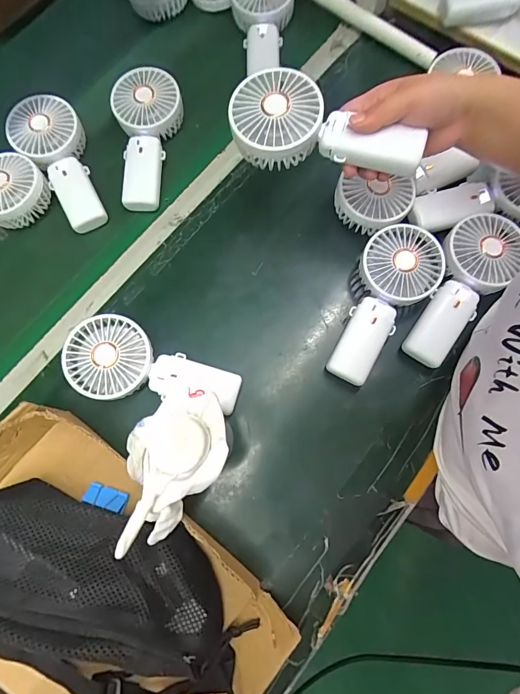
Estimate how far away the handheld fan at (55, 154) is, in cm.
49.9
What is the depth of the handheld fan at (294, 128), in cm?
37.0
